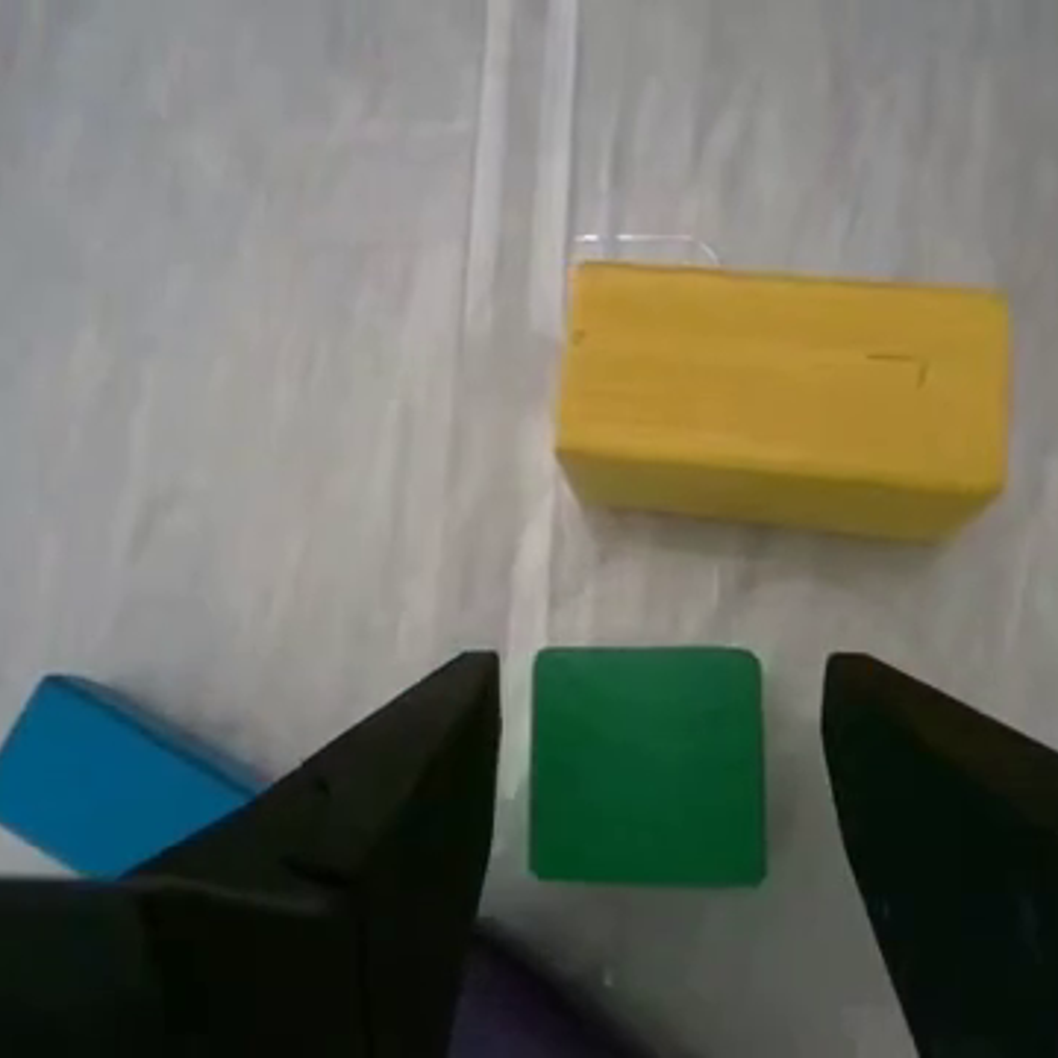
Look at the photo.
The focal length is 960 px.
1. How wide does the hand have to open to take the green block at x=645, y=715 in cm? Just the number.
2.9
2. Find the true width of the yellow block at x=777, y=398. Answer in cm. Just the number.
3.6
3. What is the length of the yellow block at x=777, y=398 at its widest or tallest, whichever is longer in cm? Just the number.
5.9
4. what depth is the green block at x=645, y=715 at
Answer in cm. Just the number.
12.4
